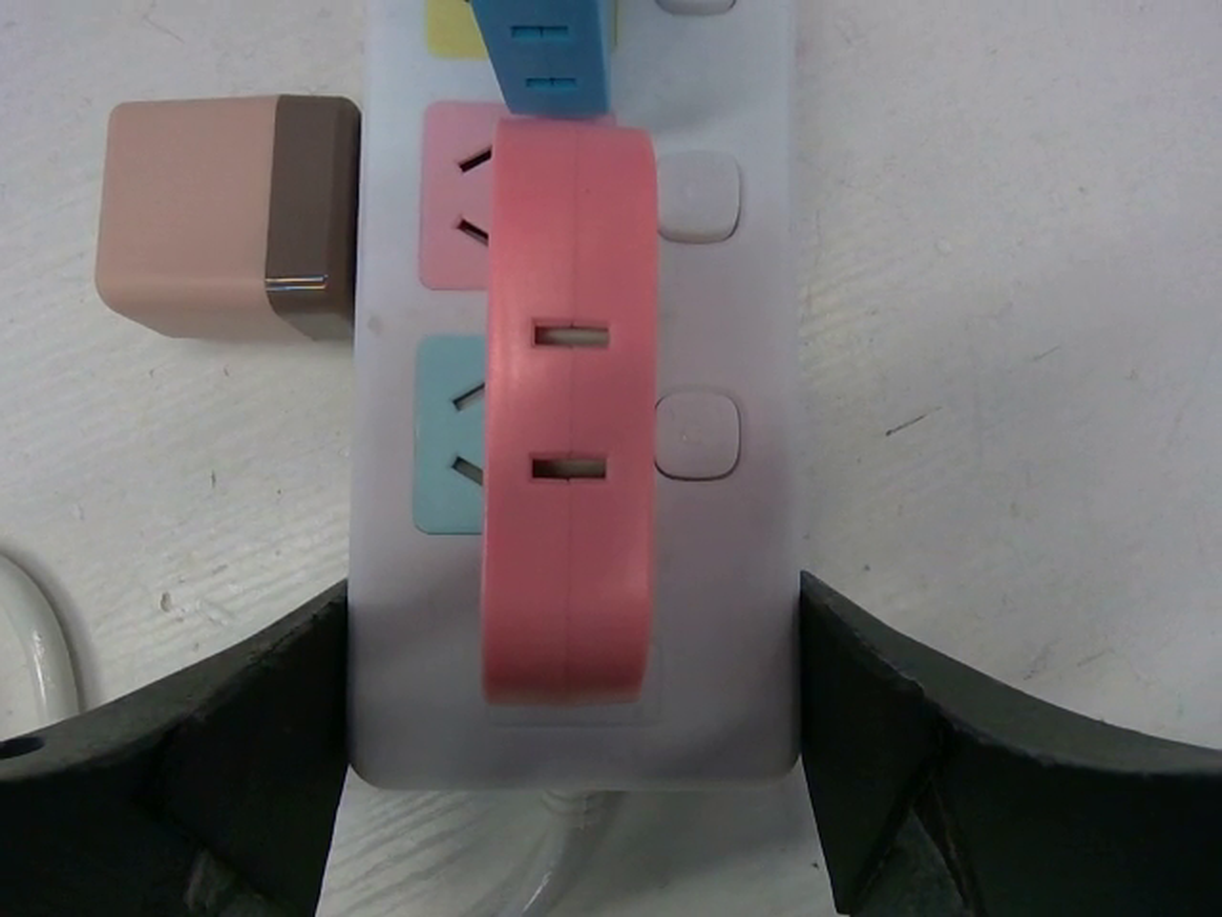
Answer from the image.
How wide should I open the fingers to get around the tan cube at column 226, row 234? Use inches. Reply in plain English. Somewhere near 1.7 in.
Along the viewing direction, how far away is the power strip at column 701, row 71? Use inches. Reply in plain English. Approximately 5.3 in.
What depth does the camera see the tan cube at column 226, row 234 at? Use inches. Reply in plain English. Somewhere near 5.1 in.
